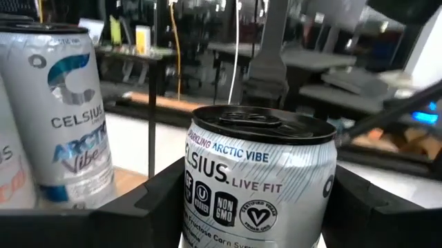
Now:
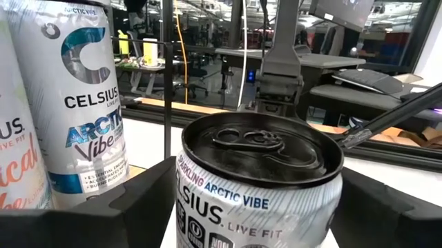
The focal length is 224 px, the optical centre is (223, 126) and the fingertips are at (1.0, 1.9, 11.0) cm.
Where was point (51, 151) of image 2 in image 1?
[39, 166]
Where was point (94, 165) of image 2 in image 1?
[80, 177]
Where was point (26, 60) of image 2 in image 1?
[14, 87]
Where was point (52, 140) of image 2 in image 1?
[40, 157]
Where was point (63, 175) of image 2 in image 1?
[51, 187]
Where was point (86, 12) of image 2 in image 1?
[71, 42]
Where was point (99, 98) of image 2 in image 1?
[84, 117]
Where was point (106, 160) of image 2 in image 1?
[91, 171]
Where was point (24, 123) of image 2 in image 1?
[13, 149]
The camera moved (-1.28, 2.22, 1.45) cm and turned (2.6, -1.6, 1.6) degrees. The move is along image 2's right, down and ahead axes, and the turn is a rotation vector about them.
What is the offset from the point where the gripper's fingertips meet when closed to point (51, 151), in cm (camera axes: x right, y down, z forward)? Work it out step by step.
In image 1: (39, 166)
Lens distortion: small
Without the rotation = (39, 166) rotated by (-2.6, 1.6, -1.6) degrees = (49, 181)
Shift in y = 181 - 151 = 30 px
Pixels from centre = 181 - 126 = 55 px
Depth = (focal length · move down - pixels from centre · move ahead) / shift = (224 · 2.22 - 55 · 1.45) / 30 = (497.28 - 79.75) / 30 = 417.53 / 30 = 13.9 cm
Right of the camera = (x - centre x) · depth / focal length = (51 - 223) · 13.9 / 224 = -10.7 cm
Down from the camera = (y - centre y) · depth / focal length = (151 - 126) · 13.9 / 224 = 1.6 cm
Offset = (right, down, depth) - fingertips = (-10.7, 1.6, 13.9) - (1.0, 1.9, 11.0) = (-11.7, -0.3, 2.9) cm
Between the fingers? no
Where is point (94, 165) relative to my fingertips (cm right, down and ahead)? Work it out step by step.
In image 1: (80, 177)
Lens distortion: small
Without the rotation = (80, 177) rotated by (-2.6, 1.6, -1.6) degrees = (89, 191)
Shift in y = 191 - 165 = 26 px
Pixels from centre = 191 - 126 = 65 px
Depth = (focal length · move down - pixels from centre · move ahead) / shift = (224 · 2.22 - 65 · 1.45) / 26 = (497.28 - 94.25) / 26 = 403.03 / 26 = 15.5 cm
Right of the camera = (x - centre x) · depth / focal length = (94 - 223) · 15.5 / 224 = -8.9 cm
Down from the camera = (y - centre y) · depth / focal length = (165 - 126) · 15.5 / 224 = 2.7 cm
Offset = (right, down, depth) - fingertips = (-8.9, 2.7, 15.5) - (1.0, 1.9, 11.0) = (-9.9, 0.8, 4.5) cm
Between the fingers? no
